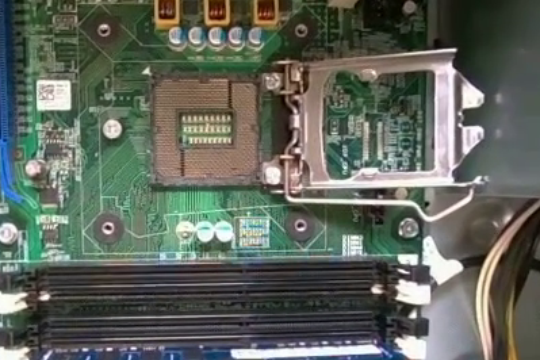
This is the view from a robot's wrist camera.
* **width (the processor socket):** 4.0 cm
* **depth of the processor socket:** 20.5 cm
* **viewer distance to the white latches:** 19.6 cm
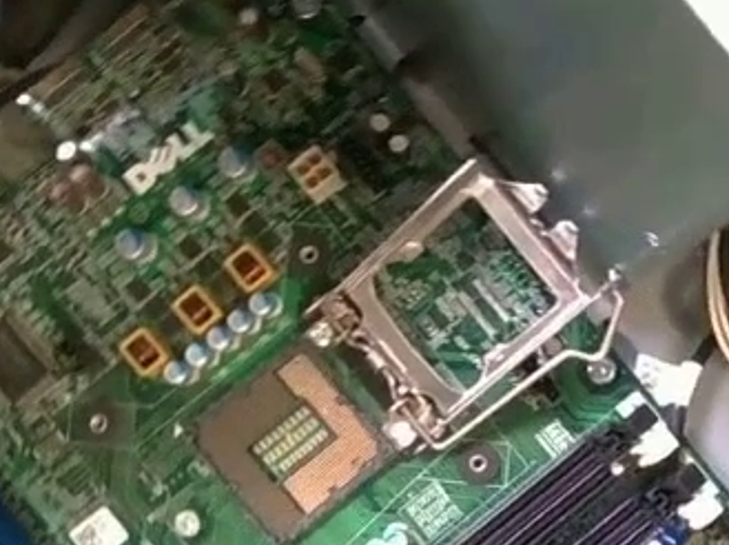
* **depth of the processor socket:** 24.2 cm
